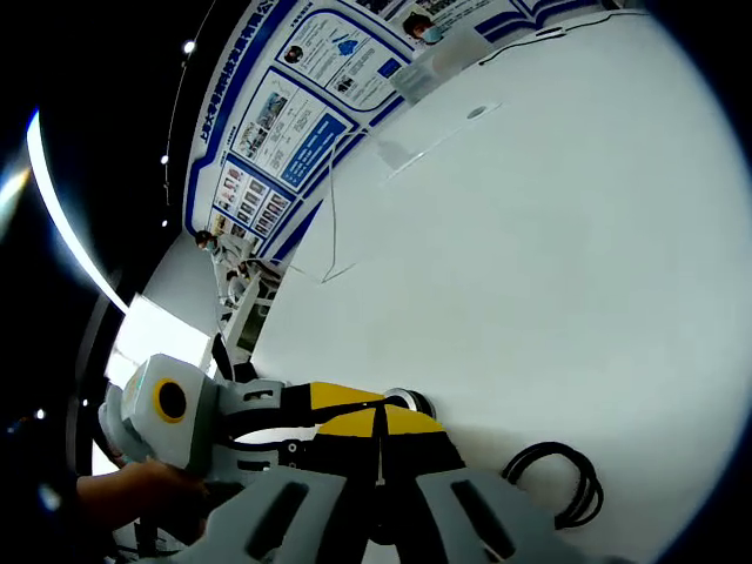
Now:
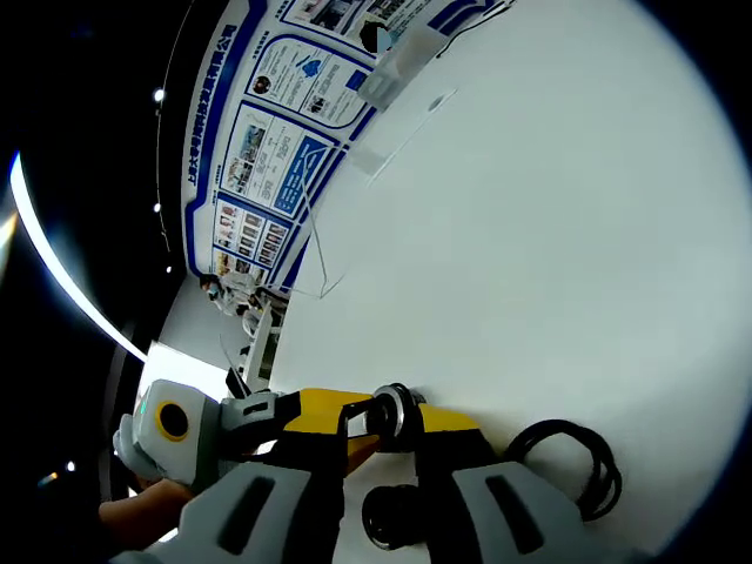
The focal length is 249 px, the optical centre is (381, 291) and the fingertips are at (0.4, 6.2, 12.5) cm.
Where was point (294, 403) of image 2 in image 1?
[302, 395]
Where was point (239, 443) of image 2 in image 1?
[234, 428]
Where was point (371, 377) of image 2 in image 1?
[371, 374]
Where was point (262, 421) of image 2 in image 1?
[265, 409]
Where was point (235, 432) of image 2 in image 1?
[232, 417]
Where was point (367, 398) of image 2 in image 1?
[379, 399]
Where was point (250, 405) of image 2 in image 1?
[252, 391]
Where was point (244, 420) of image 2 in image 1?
[245, 405]
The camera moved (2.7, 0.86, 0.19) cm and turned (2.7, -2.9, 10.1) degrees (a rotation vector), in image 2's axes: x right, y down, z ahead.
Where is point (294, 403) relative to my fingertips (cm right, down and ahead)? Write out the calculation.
Match in image 1: (302, 395)
Lens distortion: too large to triangulate
Depth by eye ≈ 14.5 cm
Right of the camera ≈ -5.7 cm
Down from the camera ≈ 7.4 cm
From the fingertips = (right, down, depth) - fingertips = (-5.7, 7.4, 14.5) - (0.4, 6.2, 12.5) = (-6.1, 1.2, 2.0) cm
Between the fingers? no
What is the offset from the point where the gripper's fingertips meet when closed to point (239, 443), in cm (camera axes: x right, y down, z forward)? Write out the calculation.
Match in image 1: (234, 428)
Lens distortion: too large to triangulate
Depth by eye ≈ 13.9 cm
Right of the camera ≈ -10.7 cm
Down from the camera ≈ 11.5 cm
From the fingertips = (right, down, depth) - fingertips = (-10.7, 11.5, 13.9) - (0.4, 6.2, 12.5) = (-11.1, 5.3, 1.4) cm
Between the fingers? no
